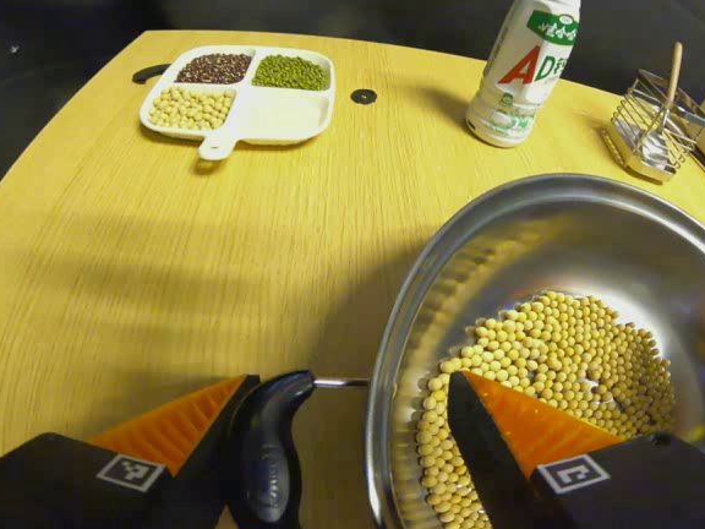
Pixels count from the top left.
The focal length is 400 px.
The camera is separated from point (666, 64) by 54.7 cm.
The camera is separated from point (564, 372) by 20.0 cm.
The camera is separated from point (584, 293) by 23.0 cm.
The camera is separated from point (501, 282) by 21.3 cm.
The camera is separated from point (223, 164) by 26.7 cm.
